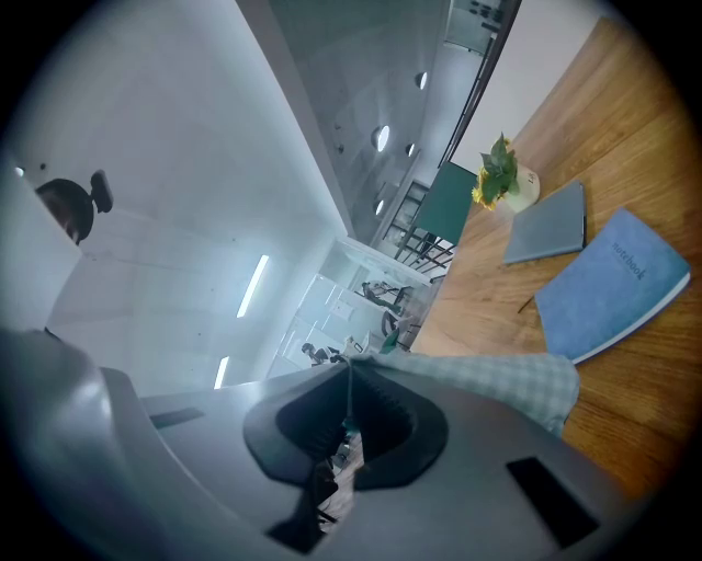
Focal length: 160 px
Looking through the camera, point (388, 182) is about four hundred eighty-four centimetres away.
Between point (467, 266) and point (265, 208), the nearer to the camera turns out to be point (467, 266).
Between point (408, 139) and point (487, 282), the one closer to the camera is point (487, 282).
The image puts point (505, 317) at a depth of twenty-seven centimetres.
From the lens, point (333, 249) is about three hundred sixty-three centimetres away.
